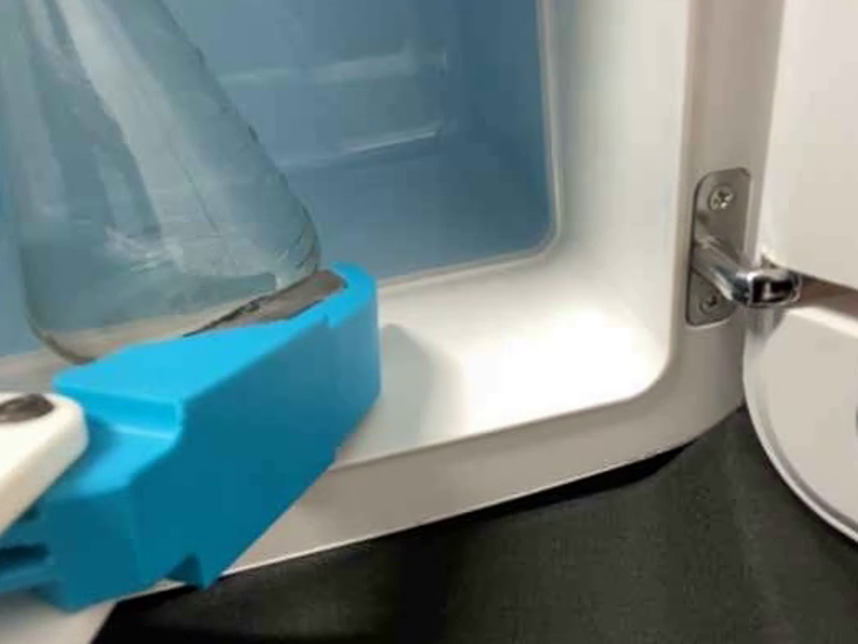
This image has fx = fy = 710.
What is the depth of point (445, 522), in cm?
18.4
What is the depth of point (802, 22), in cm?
11.8
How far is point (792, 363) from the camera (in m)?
0.15
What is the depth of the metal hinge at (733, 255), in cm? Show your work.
Real size ≈ 2.8 cm
Opposite edges: (714, 174), (746, 307)
Apparent size = sqrt((746 - 714)^2 + (307 - 174)^2) = 137 px
Depth = focal length * real size / apparent size = 710 * 2.8 / 137 = 14.5 cm
